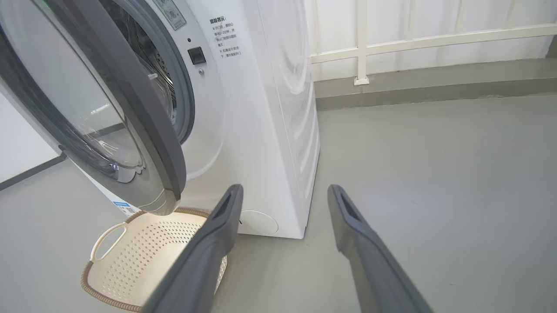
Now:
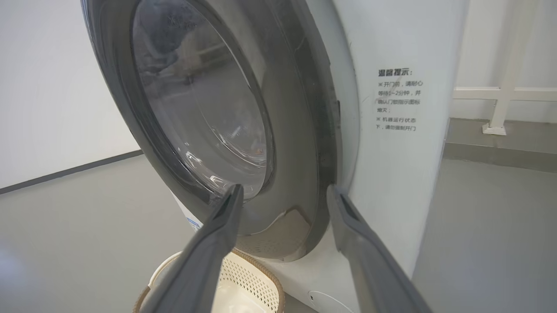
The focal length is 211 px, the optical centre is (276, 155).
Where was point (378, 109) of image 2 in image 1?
[218, 45]
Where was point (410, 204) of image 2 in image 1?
[256, 103]
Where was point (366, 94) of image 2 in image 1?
[209, 36]
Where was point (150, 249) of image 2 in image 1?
[83, 250]
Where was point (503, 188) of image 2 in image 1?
[371, 121]
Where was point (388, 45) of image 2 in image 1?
[209, 4]
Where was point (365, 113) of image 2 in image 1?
[213, 49]
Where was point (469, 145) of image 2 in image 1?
[346, 95]
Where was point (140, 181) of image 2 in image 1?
[51, 196]
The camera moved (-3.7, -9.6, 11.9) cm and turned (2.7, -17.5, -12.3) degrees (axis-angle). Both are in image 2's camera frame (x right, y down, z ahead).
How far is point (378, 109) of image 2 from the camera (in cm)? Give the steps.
In image 1: (218, 45)
Lens distortion: small
With the camera's turn undone = (218, 45) rotated by (-2.7, 17.5, 12.3) degrees = (306, 57)
Parallax in x = 306 − 378 = -72 px
Pixels from centre = 306 − 276 = 30 px
Depth = (focal length × move right − pixels from centre × move ahead) ÷ parallax = (211 × (-3.7) − 30 × 11.9) ÷ (-72) = (-780.7 − 357) ÷ (-72) = -1137.7 ÷ (-72) = 15.8 cm
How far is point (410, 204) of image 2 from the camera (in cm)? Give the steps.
In image 1: (256, 103)
Lens distortion: small
With the camera's turn undone = (256, 103) rotated by (-2.7, 17.5, 12.3) degrees = (331, 116)
Parallax in y = 116 − 204 = -88 px
Pixels from centre = 116 − 155 = -39 px
Depth = (focal length × move down − pixels from centre × move ahead) ÷ parallax = (211 × (-9.6) − (-39) × 11.9) ÷ (-88) = (-2025.6 − (-464.1)) ÷ (-88) = -1561.5 ÷ (-88) = 17.7 cm
